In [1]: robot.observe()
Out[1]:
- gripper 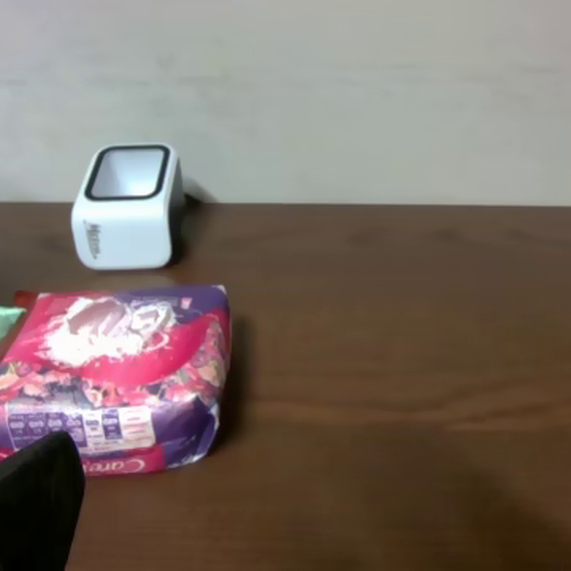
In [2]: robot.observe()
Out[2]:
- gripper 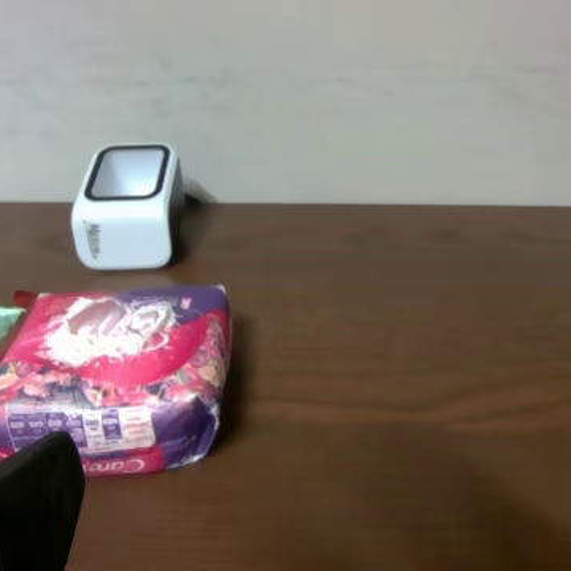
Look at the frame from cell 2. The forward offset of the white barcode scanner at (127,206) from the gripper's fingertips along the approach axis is 0.37 metres.
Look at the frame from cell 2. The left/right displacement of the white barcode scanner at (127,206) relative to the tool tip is 0.18 metres to the left.
